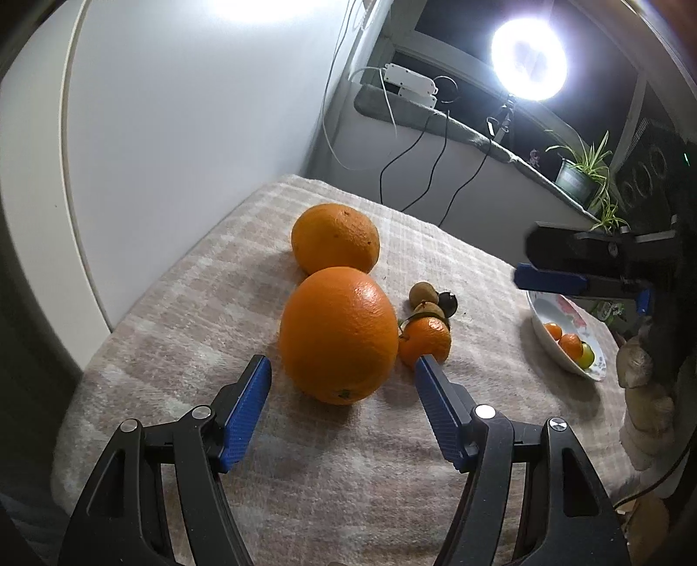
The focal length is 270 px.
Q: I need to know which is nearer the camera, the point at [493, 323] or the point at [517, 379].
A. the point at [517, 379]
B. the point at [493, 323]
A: A.
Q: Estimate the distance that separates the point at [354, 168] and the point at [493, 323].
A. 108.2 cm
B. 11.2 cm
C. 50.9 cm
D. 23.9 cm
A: C.
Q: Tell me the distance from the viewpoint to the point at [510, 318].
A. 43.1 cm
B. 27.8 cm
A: B.
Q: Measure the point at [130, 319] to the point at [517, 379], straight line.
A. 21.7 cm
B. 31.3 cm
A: B.
